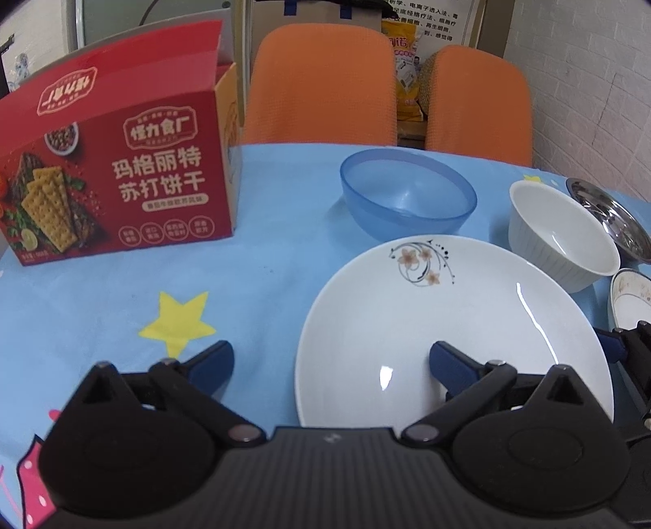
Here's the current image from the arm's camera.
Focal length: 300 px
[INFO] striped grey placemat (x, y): not in frame
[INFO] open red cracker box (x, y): [118, 171]
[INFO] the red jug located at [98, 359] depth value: no red jug visible
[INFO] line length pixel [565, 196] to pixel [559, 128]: 84 cm
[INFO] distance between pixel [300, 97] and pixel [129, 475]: 74 cm
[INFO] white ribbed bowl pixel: [561, 240]
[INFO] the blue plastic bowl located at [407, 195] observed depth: 26 cm
